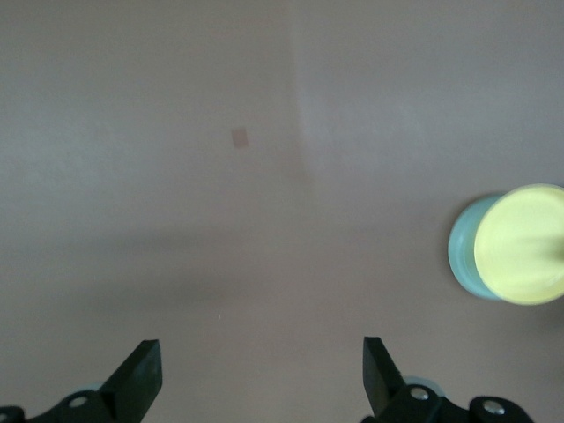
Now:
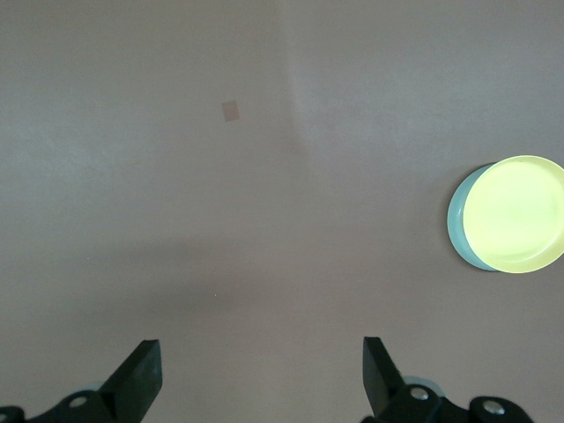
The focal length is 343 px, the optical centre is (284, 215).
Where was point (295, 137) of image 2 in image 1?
[303, 165]
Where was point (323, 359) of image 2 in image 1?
[326, 381]
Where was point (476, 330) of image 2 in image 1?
[475, 354]
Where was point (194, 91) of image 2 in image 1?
[204, 118]
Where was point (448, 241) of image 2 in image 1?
[449, 267]
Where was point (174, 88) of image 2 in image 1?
[186, 115]
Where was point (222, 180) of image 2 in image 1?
[230, 205]
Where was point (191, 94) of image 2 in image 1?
[202, 122]
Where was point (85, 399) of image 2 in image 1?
on the gripper
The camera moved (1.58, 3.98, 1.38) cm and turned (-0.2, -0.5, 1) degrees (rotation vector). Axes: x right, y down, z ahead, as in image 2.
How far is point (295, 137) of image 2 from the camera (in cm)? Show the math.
In image 1: (303, 165)
Lens distortion: small
Corrected for the turn = (303, 165) rotated by (0.2, 0.5, -1) degrees = (305, 163)
Shift in y = 163 - 137 = 26 px
Pixels from centre = 163 - 215 = -52 px
Depth = (focal length · move down - pixels from centre · move ahead) / shift = (343 · 3.98 - (-52) · 1.38) / 26 = (1365.14 - (-71.76)) / 26 = 1436.9 / 26 = 55.3 cm
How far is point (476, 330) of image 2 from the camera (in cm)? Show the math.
In image 1: (475, 354)
Lens distortion: small
Corrected for the turn = (475, 354) rotated by (0.2, 0.5, -1) degrees = (481, 350)
Shift in y = 350 - 330 = 20 px
Pixels from centre = 350 - 215 = 135 px
Depth = (focal length · move down - pixels from centre · move ahead) / shift = (343 · 3.98 - 135 · 1.38) / 20 = (1365.14 - 186.3) / 20 = 1178.84 / 20 = 58.9 cm
